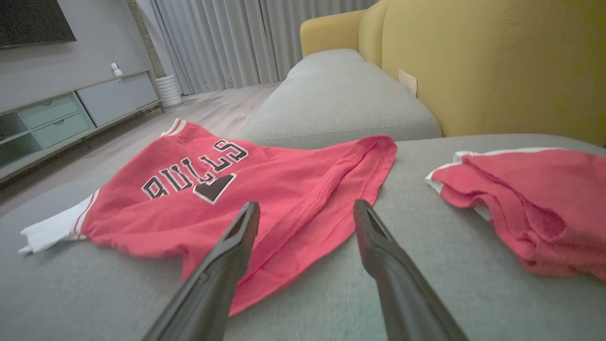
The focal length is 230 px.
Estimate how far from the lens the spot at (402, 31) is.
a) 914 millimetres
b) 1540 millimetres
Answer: a
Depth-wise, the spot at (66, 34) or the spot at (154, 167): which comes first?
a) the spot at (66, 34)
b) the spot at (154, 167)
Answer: b
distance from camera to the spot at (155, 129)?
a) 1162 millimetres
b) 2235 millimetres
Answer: b
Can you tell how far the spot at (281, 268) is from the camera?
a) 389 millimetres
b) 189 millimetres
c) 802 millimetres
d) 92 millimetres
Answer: b
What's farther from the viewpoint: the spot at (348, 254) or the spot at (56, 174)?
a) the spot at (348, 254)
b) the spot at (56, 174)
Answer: b
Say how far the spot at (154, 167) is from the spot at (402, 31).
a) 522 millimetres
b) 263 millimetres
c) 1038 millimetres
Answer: c
